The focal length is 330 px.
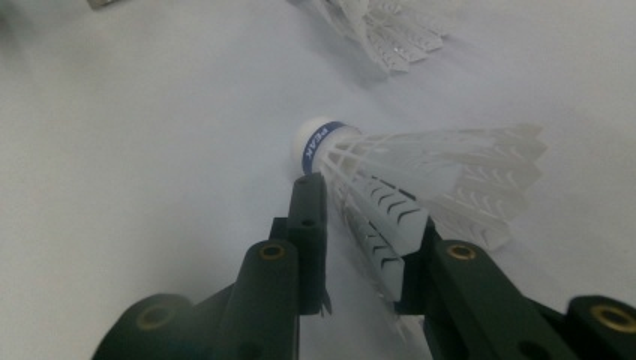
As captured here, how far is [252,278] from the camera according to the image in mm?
61

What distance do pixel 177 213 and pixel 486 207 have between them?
0.381ft

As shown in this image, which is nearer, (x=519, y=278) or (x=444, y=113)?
(x=519, y=278)

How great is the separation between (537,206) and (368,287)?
69 millimetres

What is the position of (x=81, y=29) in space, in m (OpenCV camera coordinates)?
(-0.162, -0.104, 0.223)

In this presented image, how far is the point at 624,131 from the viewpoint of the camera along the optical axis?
0.129 meters

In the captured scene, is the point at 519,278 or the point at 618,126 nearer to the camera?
the point at 519,278

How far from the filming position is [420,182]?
8.7cm

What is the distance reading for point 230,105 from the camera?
0.164m

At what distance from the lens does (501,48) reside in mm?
161

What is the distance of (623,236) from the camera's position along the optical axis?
0.109 meters

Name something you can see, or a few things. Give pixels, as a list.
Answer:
- white shuttlecock (419, 164)

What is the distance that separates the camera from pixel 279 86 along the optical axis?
0.167m

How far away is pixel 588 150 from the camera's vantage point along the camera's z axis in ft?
0.415

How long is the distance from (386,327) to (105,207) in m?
0.128

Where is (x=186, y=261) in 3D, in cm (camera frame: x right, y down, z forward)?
(-5.0, 3.2, 12.5)

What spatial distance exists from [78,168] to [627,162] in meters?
0.236

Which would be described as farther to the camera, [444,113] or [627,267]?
[444,113]
